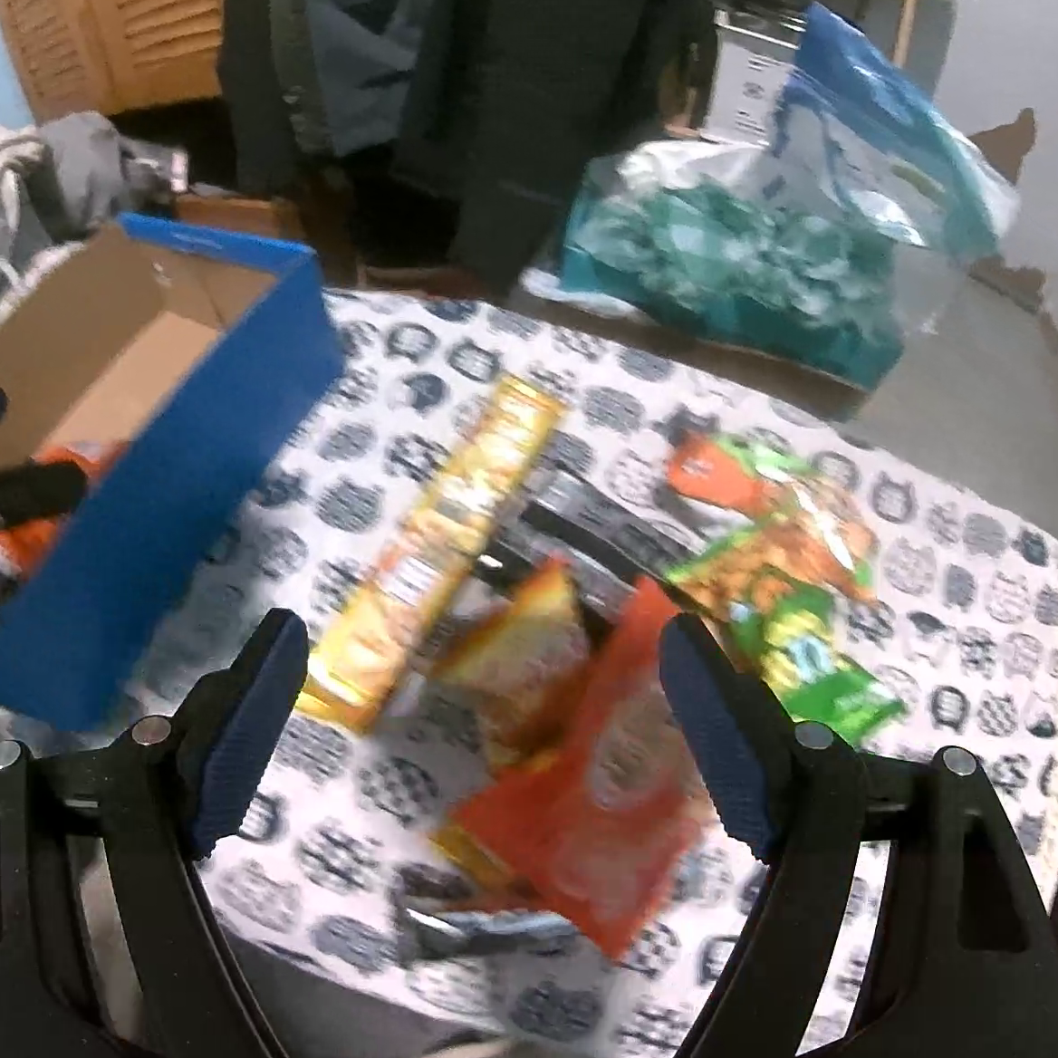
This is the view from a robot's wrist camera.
[request] Cropping in from just one edge, from which edge, top or bottom, would the red packet at (596, 796) survive longer than the long yellow packet at (441, 543)?
[reply] top
[request] If two balls were rolled at equal speed straight from the camera, one to the red packet at (596, 796) and one to the long yellow packet at (441, 543), which object would be hit first, the long yellow packet at (441, 543) or the red packet at (596, 796)?
[reply] the red packet
[request] Towing the red packet at (596, 796) and the long yellow packet at (441, 543) away from the lens together, is the long yellow packet at (441, 543) the trailing one?
[reply] no
